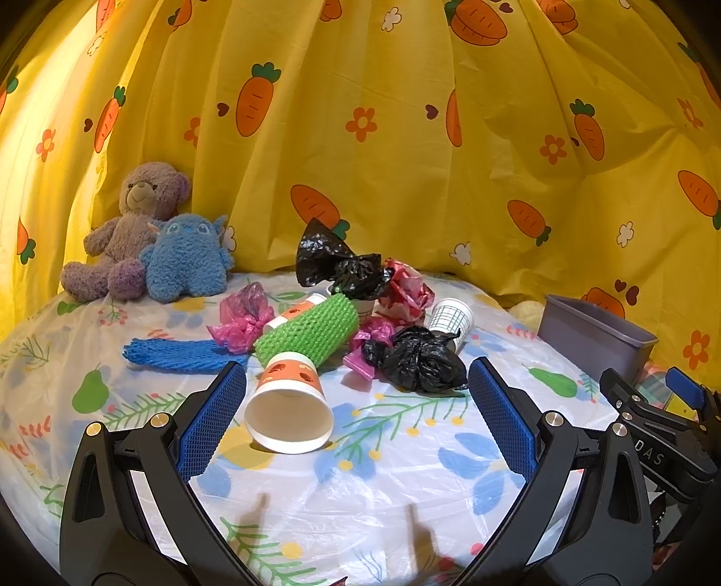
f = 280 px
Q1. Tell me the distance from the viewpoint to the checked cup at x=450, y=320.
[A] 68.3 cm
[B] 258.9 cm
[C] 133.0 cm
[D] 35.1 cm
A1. D

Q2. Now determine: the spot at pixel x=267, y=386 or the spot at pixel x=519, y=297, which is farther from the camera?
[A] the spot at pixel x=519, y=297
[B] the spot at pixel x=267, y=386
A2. A

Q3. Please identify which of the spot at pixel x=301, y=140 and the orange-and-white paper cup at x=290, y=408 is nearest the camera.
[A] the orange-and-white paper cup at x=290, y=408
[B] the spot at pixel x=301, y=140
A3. A

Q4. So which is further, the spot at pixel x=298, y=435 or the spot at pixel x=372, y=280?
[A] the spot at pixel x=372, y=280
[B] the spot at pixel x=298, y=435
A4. A

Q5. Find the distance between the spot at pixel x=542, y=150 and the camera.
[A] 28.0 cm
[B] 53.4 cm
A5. B

